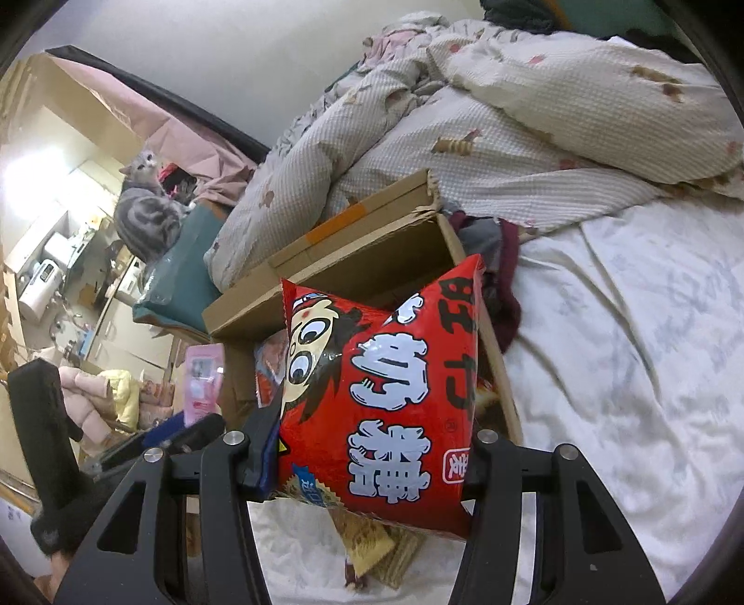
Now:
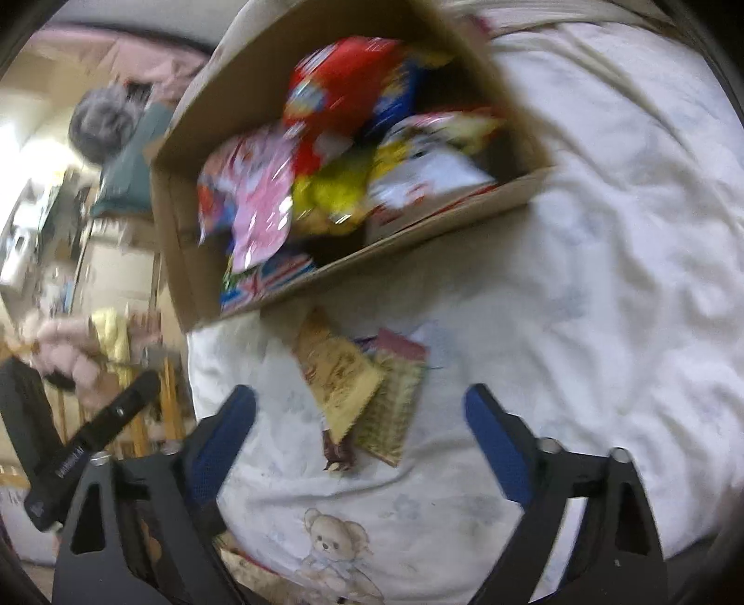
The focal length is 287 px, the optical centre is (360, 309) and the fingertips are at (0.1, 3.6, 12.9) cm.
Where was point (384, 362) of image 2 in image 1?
[397, 533]
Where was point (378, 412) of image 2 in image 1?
[388, 560]
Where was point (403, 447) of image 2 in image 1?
[403, 578]
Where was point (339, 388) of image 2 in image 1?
[363, 543]
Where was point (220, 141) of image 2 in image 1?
[274, 330]
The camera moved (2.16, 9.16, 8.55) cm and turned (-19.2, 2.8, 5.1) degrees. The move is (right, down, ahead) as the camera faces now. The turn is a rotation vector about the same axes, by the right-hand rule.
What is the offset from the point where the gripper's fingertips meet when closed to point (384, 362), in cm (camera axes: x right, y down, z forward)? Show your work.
In image 1: (397, 533)
Lens distortion: too large to triangulate
Estimated depth: about 17.6 cm
Right of the camera = (x - centre x) * depth / focal length = (384 - 360) * 17.6 / 287 = 1.5 cm
Down from the camera = (y - centre y) * depth / focal length = (362 - 309) * 17.6 / 287 = 3.3 cm
Offset = (right, down, depth) - fingertips = (1.5, 3.3, 17.6) - (0.1, 3.6, 12.9) = (1.4, -0.3, 4.7) cm
Between the fingers? no
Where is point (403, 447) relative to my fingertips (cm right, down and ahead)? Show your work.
In image 1: (403, 578)
Lens distortion: too large to triangulate
Estimated depth: about 17.8 cm
Right of the camera: about 2.9 cm
Down from the camera: about 9.4 cm
Offset = (right, down, depth) - fingertips = (2.9, 9.4, 17.8) - (0.1, 3.6, 12.9) = (2.8, 5.8, 4.9) cm
Between the fingers? no
